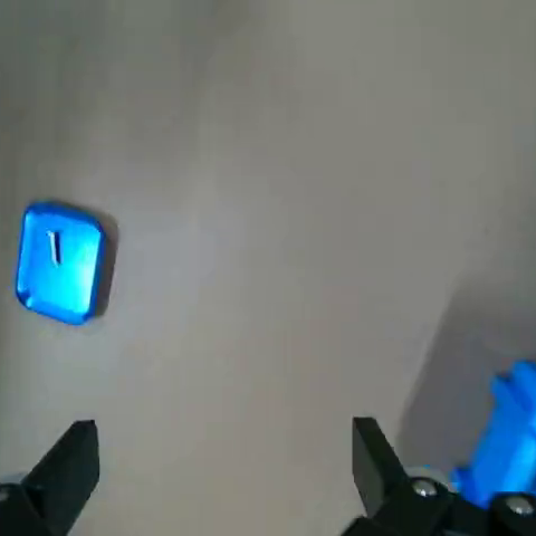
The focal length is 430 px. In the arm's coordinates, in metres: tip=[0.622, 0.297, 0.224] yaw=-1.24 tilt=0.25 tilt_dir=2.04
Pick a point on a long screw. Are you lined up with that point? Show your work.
Long screw: pixel (57, 248)
Where the gripper would land: (307, 295)
Gap right in the picture ≈ -0.238 m
Gap up in the picture ≈ 0.036 m
Picture right, in the arm's axes = (cos(yaw), sin(yaw)) = (cos(-1.24), sin(-1.24)) = (0.325, -0.946)
Picture up, in the arm's axes = (-sin(yaw), cos(yaw)) = (0.946, 0.325)
Move = gap right × picture right + gap up × picture up = -0.238 × (0.325, -0.946) + 0.036 × (0.946, 0.325) = (-0.043, 0.237) m
New position = tip + move = (0.622, 0.297) + (-0.043, 0.237) = (0.579, 0.534) m
Distance to move = √((-0.043)² + 0.237²) = 0.241 m
Lined up (within 0.02 m)? 0.241 ≥ 0.02, so no
